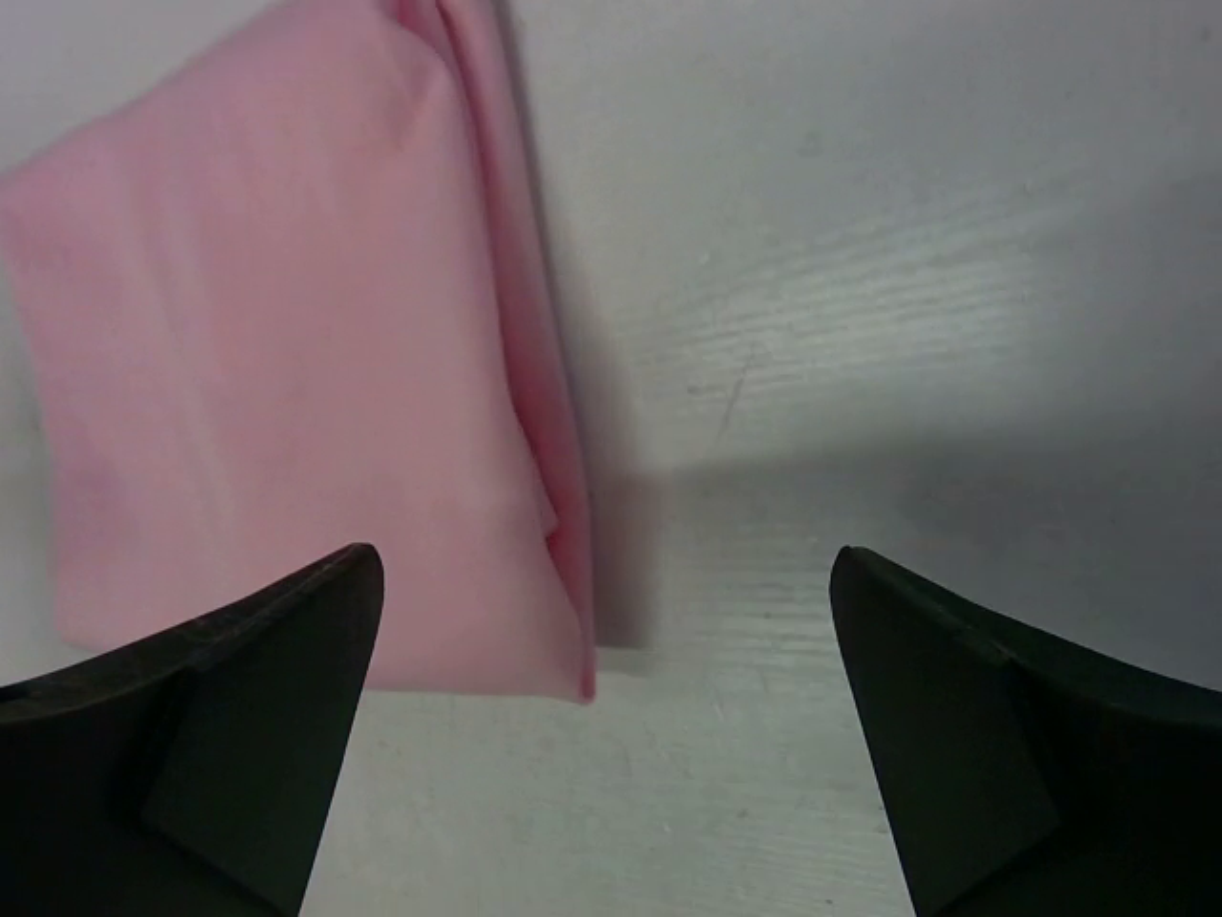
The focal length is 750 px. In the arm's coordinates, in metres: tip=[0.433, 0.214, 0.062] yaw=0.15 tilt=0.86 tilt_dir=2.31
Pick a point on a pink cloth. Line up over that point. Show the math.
Pink cloth: at (277, 266)
Where the gripper would land: (710, 495)
Gap right in the picture ~ -0.169 m
Gap up in the picture ~ 0.063 m
Picture right, in the arm's axes = (cos(yaw), sin(yaw)) = (cos(0.15), sin(0.15)) = (0.989, 0.149)
Picture up, in the arm's axes = (-sin(yaw), cos(yaw)) = (-0.149, 0.989)
Move = gap right * picture right + gap up * picture up = -0.169 * (0.989, 0.149) + 0.063 * (-0.149, 0.989) = (-0.177, 0.037) m
Target = tip + move = (0.433, 0.214) + (-0.177, 0.037) = (0.256, 0.251) m
Distance to move = sqrt((-0.177)**2 + 0.037**2) = 0.181 m
Lined up before moving (within 0.02 m)? 0.181 >= 0.02, so no
